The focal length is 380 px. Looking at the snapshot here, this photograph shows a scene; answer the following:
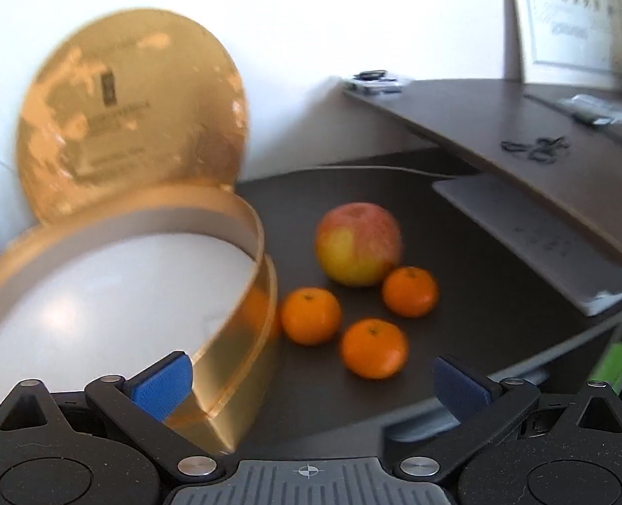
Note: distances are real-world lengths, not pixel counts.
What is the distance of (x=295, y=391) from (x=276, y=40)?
0.515 m

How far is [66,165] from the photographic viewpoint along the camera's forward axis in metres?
0.463

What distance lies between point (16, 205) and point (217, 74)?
44.3 centimetres

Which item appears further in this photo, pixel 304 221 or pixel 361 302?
pixel 304 221

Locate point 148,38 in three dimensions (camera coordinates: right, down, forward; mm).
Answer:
(-235, -316, 449)

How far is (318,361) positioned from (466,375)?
222 millimetres

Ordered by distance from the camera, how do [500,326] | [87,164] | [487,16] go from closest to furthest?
1. [500,326]
2. [87,164]
3. [487,16]

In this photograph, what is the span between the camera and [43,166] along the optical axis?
1.510ft

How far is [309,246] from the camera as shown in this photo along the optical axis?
44.9cm

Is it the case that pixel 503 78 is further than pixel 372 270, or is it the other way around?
pixel 503 78

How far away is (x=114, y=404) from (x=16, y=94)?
66.8 centimetres

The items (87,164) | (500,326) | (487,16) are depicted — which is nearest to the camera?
(500,326)

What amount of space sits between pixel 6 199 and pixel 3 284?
0.287 metres

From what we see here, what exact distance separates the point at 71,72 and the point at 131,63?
0.106m

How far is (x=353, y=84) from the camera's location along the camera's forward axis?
0.559 meters

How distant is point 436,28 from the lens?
1.881 ft

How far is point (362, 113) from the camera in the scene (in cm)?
61.7

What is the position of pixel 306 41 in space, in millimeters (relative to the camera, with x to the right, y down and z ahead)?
(-8, -343, 545)

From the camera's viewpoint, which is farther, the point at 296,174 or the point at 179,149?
the point at 296,174

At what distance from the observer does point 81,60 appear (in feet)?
1.438

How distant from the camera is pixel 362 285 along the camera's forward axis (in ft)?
1.197

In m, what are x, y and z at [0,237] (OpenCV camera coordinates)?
(-0.598, -0.040, 0.546)

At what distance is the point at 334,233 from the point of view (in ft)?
1.167
